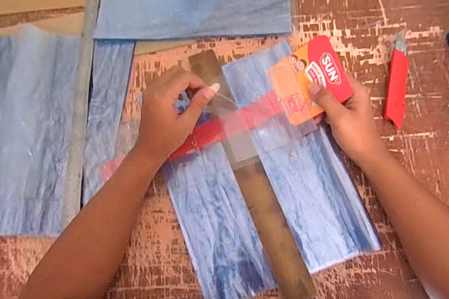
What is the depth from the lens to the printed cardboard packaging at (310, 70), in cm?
39.0
